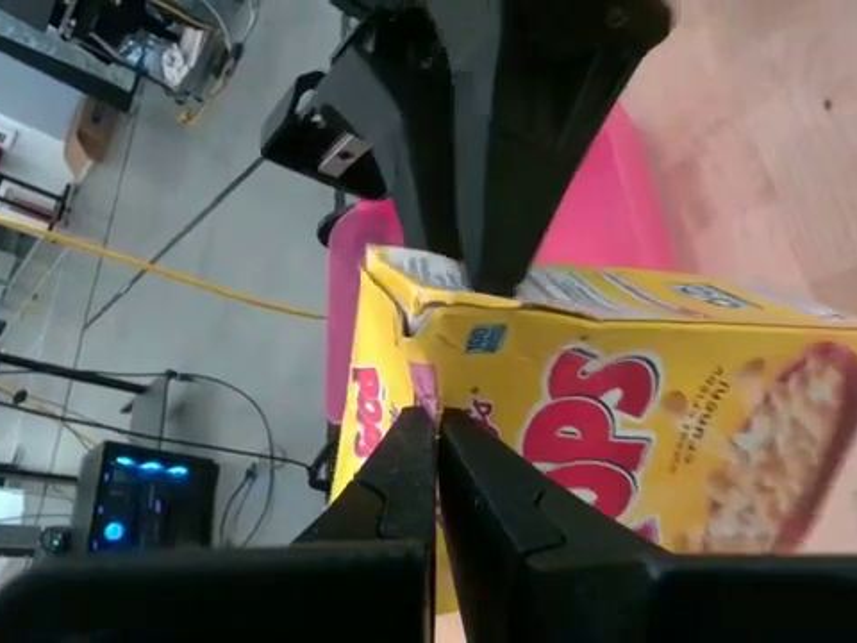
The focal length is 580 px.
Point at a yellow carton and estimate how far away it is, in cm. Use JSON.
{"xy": [679, 386], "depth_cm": 12.7}
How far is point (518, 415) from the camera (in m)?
0.118
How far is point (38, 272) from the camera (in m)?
5.709
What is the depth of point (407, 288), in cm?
11.2
